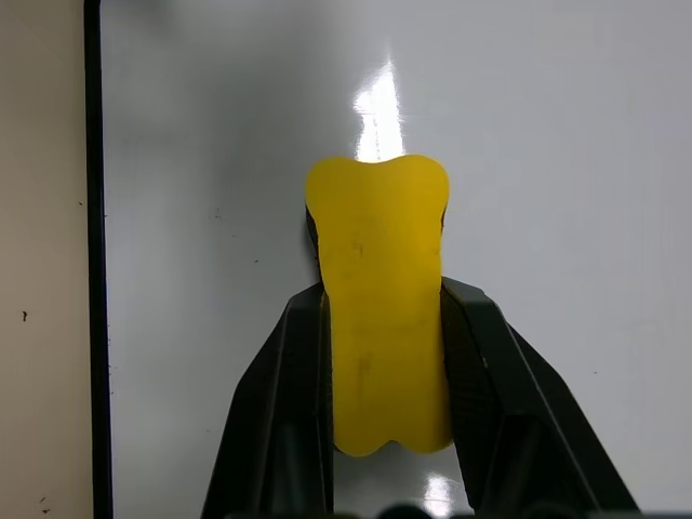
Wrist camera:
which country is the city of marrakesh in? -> marrakesh is in morocco.
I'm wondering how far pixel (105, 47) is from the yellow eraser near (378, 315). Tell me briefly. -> Best guess: 0.116 m.
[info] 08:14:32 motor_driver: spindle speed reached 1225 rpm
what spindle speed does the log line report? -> the log reports a spindle speed of 1225 rpm.
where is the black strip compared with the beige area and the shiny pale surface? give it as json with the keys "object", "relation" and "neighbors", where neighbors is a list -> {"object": "black strip", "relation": "between", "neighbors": ["beige area", "shiny pale surface"]}
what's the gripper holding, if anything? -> a yellow bone-shaped eraser
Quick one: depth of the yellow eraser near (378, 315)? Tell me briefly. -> 0.087 m from the camera.
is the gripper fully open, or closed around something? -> closed around something
